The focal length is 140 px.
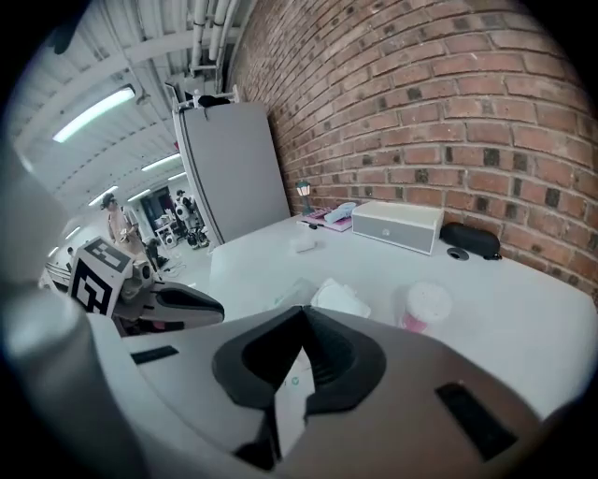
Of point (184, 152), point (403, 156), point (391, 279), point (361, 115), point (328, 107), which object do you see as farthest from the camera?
point (184, 152)

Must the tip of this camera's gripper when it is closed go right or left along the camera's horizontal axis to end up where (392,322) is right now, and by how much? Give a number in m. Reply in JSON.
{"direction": "right", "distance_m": 0.142}

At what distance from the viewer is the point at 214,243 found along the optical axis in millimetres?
765

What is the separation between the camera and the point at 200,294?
0.178m

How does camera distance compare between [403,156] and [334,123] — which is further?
[334,123]

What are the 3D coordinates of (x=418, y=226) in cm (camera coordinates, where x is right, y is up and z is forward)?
(26.2, 2.5, 27.0)

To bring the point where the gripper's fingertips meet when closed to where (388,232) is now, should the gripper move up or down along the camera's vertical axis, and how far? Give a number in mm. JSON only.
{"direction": "up", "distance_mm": 67}

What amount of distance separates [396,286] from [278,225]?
0.579 meters

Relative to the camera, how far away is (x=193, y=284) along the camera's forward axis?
1666mm

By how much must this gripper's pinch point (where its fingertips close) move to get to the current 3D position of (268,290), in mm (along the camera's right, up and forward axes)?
(-71, -66, 198)

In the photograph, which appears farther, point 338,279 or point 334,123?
point 334,123

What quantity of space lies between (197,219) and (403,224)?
4030mm

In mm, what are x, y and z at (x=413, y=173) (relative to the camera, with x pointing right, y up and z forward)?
(326, 190, 333)

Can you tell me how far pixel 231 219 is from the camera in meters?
0.787

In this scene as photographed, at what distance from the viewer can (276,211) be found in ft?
3.049

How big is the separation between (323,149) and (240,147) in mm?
487

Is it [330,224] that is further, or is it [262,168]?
[262,168]

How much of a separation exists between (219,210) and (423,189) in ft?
3.049

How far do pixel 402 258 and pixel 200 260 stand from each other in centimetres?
299.4

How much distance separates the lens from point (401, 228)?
0.307 m

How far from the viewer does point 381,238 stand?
1.205 ft

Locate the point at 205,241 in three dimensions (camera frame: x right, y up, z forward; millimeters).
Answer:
(-2214, -89, 2831)

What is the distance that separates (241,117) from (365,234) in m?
0.922

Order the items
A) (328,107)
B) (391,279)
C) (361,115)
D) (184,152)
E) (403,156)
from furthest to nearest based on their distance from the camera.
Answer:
1. (184,152)
2. (328,107)
3. (361,115)
4. (403,156)
5. (391,279)

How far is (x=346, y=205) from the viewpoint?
20.83 inches

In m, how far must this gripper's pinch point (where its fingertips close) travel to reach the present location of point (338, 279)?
0.203

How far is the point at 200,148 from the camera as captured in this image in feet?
1.930
